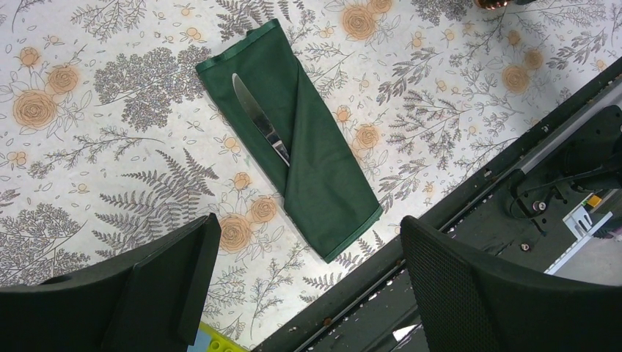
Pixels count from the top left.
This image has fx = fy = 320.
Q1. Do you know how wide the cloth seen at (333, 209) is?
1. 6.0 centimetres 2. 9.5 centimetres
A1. 2

